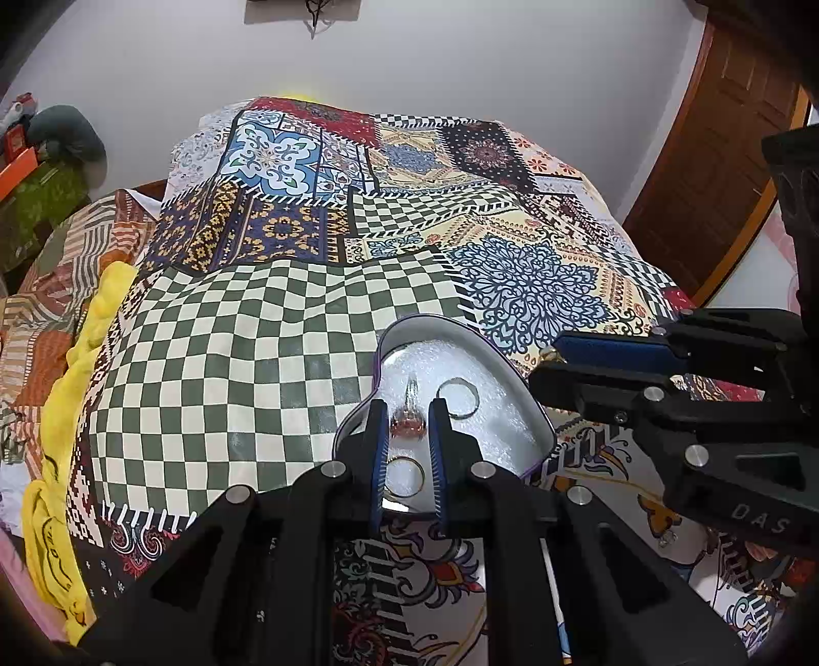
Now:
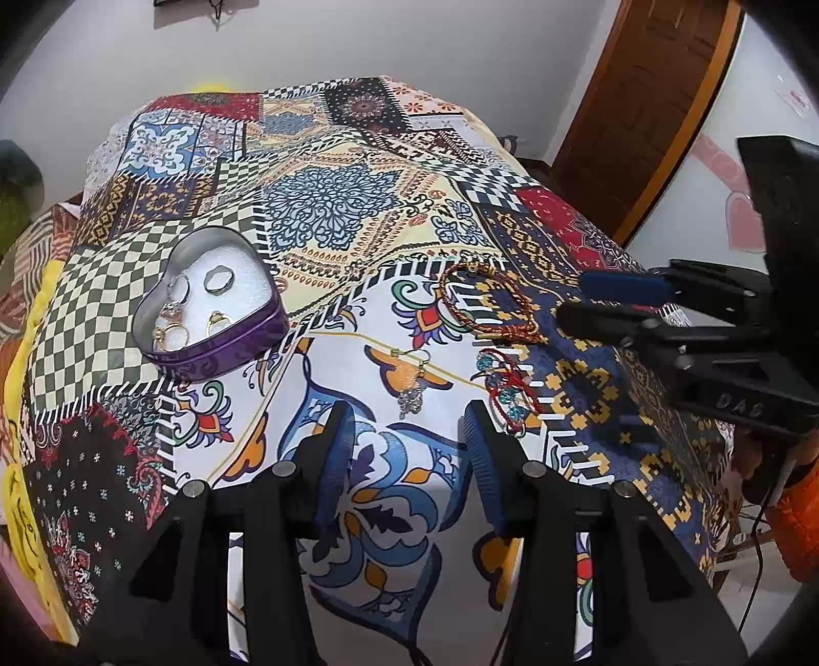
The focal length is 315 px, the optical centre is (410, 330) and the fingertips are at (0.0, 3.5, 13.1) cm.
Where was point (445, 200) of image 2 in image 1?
[647, 318]
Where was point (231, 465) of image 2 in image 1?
[485, 619]
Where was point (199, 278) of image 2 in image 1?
[428, 392]
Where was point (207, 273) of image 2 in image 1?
[439, 385]
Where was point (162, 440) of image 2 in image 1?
[383, 599]
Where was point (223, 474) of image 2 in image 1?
[480, 631]
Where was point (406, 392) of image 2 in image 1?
[661, 531]
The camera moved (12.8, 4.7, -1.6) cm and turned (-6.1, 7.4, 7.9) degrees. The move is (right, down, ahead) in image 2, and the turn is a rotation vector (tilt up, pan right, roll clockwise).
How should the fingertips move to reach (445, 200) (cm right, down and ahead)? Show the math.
In image 1: (647, 318)
Lens distortion: too large to triangulate
Estimated depth ≈ 23.0 cm
Right of the camera ≈ 2.7 cm
Down from the camera ≈ -10.1 cm
Offset = (right, down, depth) - fingertips = (2.7, -10.1, 23.0) - (0.0, 3.5, 13.1) = (2.7, -13.6, 9.9) cm
Would closing now pinch that exact spot? no
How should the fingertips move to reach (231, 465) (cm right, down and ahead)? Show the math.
In image 1: (485, 619)
Lens distortion: too large to triangulate
Estimated depth ≈ 12.8 cm
Right of the camera ≈ -9.0 cm
Down from the camera ≈ 6.8 cm
Offset = (right, down, depth) - fingertips = (-9.0, 6.8, 12.8) - (0.0, 3.5, 13.1) = (-9.0, 3.3, -0.3) cm
Would closing now pinch that exact spot? no
